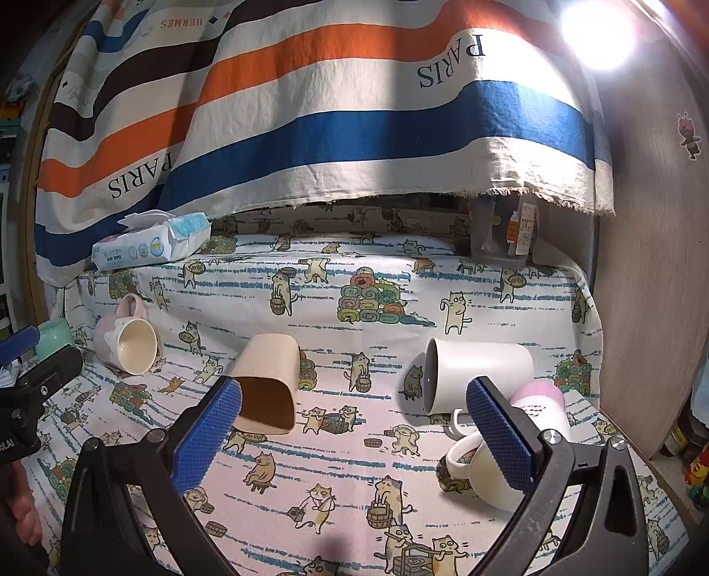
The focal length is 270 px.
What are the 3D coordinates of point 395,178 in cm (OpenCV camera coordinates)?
(4.8, -14.4, 30.1)

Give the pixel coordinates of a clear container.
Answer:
(505, 235)

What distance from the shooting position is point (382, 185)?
0.304 m

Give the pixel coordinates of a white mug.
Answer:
(479, 372)

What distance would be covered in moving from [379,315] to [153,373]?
33.1 cm

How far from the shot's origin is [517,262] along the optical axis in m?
0.270

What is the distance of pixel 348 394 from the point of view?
304 mm

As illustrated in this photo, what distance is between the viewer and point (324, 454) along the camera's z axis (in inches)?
8.24

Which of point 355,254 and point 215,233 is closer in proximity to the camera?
point 355,254

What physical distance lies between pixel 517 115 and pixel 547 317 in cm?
24.1

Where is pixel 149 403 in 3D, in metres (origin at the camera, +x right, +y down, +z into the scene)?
(-0.239, 0.122, 0.232)

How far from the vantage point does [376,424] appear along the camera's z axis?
0.251 metres

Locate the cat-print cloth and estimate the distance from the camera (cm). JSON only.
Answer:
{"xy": [355, 284], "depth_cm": 29.2}

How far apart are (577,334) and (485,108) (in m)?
0.308

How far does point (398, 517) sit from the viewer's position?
0.145 meters

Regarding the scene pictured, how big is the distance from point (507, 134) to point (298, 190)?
236mm

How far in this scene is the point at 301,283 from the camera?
29.5 centimetres

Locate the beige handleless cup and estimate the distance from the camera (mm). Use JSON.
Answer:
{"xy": [268, 377], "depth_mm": 216}

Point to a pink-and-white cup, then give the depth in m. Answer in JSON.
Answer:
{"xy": [549, 411], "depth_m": 0.148}

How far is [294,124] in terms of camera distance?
271 mm

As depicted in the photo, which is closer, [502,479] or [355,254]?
[502,479]
